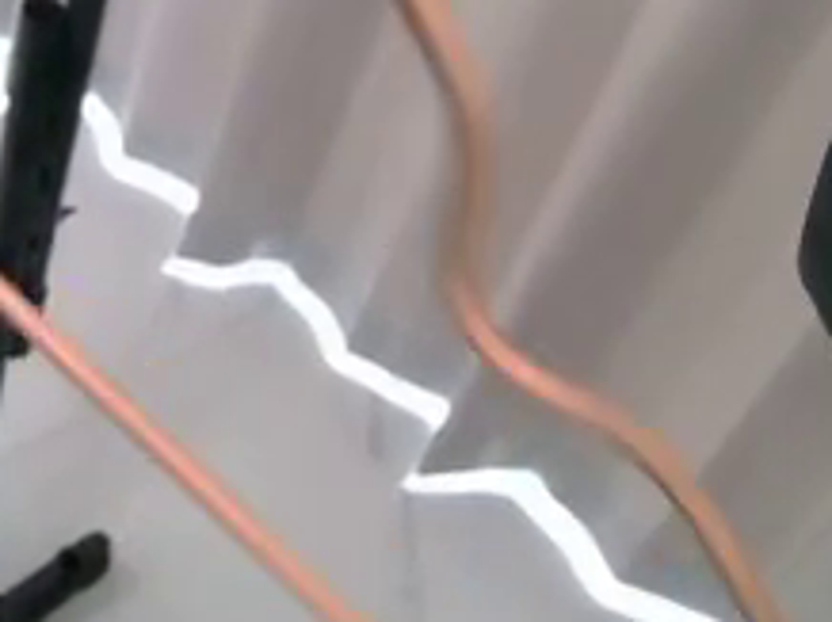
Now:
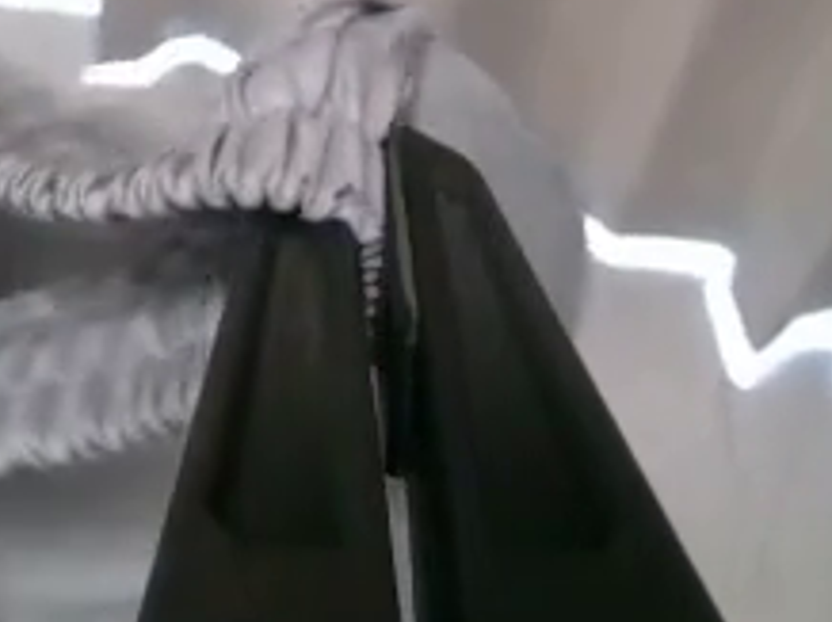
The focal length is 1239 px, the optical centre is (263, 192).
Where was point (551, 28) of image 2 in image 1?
[616, 362]
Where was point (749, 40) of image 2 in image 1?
[801, 431]
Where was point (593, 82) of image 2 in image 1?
[641, 424]
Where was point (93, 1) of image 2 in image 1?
[190, 199]
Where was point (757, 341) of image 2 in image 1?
out of view
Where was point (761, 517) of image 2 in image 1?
out of view
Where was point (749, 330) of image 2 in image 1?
out of view
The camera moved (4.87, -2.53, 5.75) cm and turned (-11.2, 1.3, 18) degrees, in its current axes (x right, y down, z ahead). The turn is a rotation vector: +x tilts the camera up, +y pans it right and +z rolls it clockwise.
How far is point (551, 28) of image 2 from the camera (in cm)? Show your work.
Match in image 1: (616, 362)
Lens distortion: small
Without the rotation = (616, 362) rotated by (11.2, -1.3, -18) degrees = (584, 10)
Parallax in x = 584 - 551 = 33 px
Pixels from centre = 584 - 263 = 321 px
Depth = (focal length * move right - pixels from centre * move ahead) / parallax = (1239 * 4.87 - 321 * 5.75) / 33 = (6033.93 - 1845.75) / 33 = 4188.18 / 33 = 126.9 cm
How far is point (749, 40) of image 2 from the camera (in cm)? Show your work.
Match in image 1: (801, 431)
Lens distortion: small
Without the rotation = (801, 431) rotated by (11.2, -1.3, -18) degrees = (775, 19)
Parallax in x = 775 - 749 = 26 px
Pixels from centre = 775 - 263 = 512 px
Depth = (focal length * move right - pixels from centre * move ahead) / parallax = (1239 * 4.87 - 512 * 5.75) / 26 = (6033.93 - 2944) / 26 = 3089.93 / 26 = 118.8 cm
